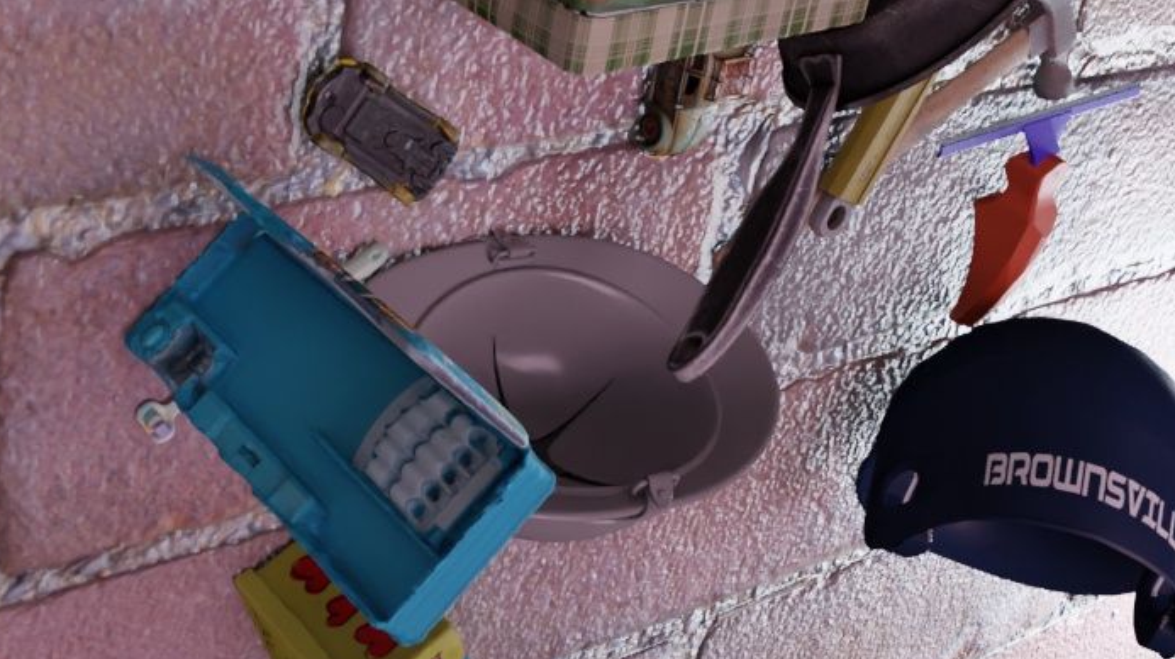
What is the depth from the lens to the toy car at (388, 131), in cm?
77.3
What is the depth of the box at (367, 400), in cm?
65.5
